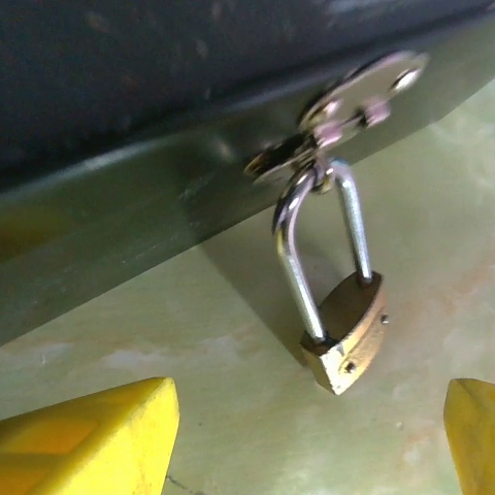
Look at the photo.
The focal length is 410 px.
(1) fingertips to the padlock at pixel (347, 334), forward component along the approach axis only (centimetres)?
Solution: 1.2cm
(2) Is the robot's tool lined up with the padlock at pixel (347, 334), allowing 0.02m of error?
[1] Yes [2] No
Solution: 1
